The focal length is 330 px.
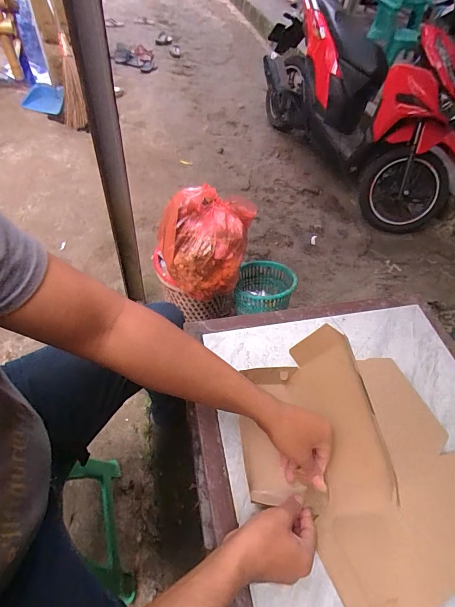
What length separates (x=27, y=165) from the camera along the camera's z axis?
2.007m

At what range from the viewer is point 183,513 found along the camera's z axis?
0.985 meters

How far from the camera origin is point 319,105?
6.736 ft

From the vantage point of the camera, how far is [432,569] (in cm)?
46.2

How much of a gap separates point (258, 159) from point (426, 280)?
1372 millimetres

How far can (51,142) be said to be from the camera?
2.096 m

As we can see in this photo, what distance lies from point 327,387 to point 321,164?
198.7 cm

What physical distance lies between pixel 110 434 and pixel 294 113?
2257 millimetres

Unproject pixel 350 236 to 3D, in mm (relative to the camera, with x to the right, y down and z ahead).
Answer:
(732, -400, 1934)

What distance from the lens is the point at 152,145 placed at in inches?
94.60

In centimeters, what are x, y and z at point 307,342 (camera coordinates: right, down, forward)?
(13.0, 6.3, 52.9)

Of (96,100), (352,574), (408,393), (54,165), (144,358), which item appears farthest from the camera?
(54,165)

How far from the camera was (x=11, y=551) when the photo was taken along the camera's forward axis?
1.159 feet

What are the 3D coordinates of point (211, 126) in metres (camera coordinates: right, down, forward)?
(-0.123, -1.377, 2.512)

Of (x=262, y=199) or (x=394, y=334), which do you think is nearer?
(x=394, y=334)

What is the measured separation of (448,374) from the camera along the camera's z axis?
64.7 cm

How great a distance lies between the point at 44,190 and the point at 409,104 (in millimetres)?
2045

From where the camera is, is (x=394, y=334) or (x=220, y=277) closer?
(x=394, y=334)

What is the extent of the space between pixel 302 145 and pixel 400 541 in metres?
2.360

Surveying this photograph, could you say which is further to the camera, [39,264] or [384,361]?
[384,361]

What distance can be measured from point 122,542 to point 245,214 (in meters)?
1.067

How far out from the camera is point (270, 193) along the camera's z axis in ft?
6.743

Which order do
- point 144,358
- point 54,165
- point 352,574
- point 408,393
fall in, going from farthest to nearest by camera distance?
point 54,165
point 408,393
point 352,574
point 144,358
